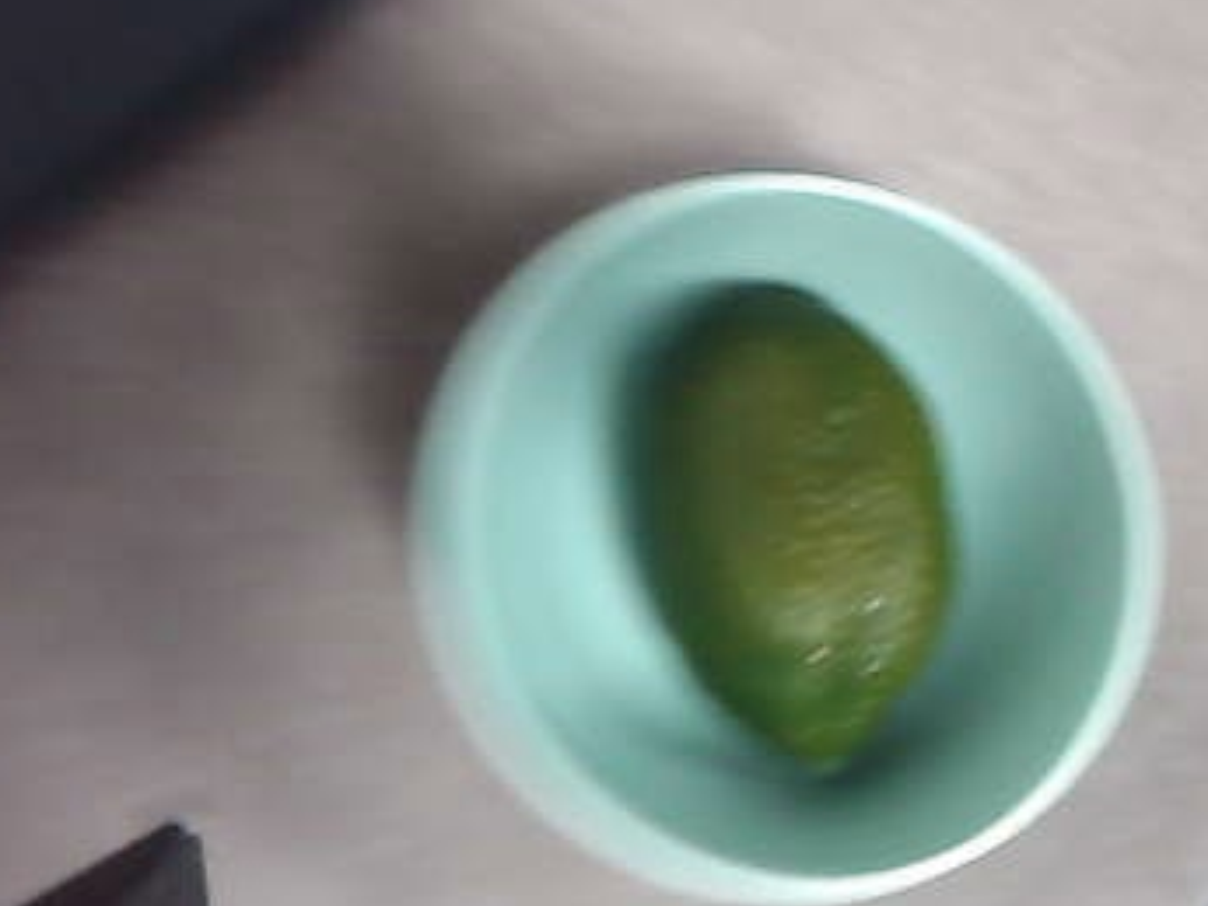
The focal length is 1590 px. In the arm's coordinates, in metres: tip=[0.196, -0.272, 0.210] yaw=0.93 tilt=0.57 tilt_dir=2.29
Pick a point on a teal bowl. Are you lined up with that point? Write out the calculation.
Teal bowl: pixel (604, 694)
Spot straight below the gripper: (640, 823)
Offset right in the image ≈ -0.008 m
Offset up in the image ≈ 0.024 m
Image right, in the arm's axes = (cos(yaw), sin(yaw)) = (cos(0.93), sin(0.93)) = (0.598, 0.802)
Image up, in the arm's axes = (-sin(yaw), cos(yaw)) = (-0.802, 0.598)
Move = offset right × image right + offset up × image up = -0.008 × (0.598, 0.802) + 0.024 × (-0.802, 0.598) = (-0.024, 0.008) m
Target = tip + move = (0.196, -0.272) + (-0.024, 0.008) = (0.172, -0.264) m
Length of the move = √((-0.024)² + 0.008²) = 0.025 m
Lined up (within 0.02 m)? 0.025 ≥ 0.02, so no
